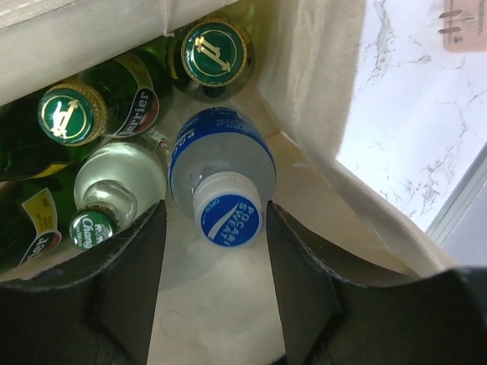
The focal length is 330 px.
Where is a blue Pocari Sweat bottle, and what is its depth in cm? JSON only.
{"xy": [222, 167], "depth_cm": 16.0}
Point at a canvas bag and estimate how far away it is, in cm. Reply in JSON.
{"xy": [15, 47], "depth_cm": 10.2}
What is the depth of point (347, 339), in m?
0.060
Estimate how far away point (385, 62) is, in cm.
32.4
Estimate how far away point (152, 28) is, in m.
0.119
